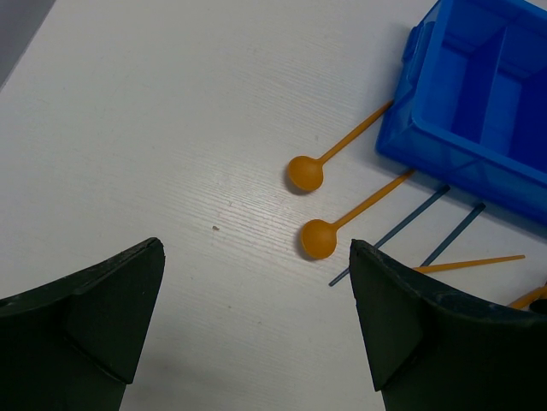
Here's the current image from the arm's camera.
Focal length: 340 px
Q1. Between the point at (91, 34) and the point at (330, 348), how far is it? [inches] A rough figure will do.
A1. Approx. 17 inches.

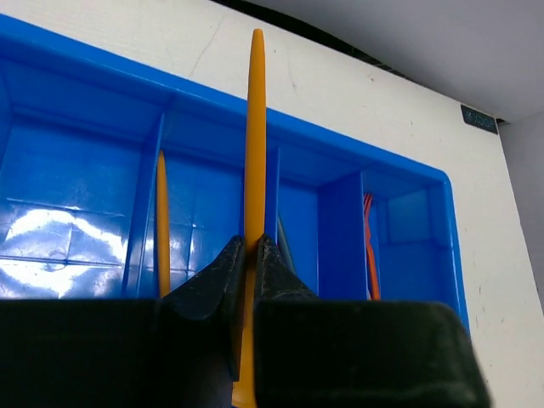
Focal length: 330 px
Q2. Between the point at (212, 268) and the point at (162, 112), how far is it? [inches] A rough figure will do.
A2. Approx. 5 inches.

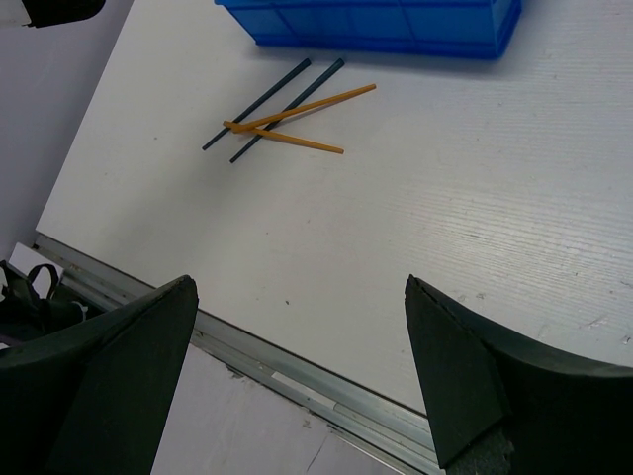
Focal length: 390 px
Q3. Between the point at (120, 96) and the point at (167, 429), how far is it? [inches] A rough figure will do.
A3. Approx. 23 inches.

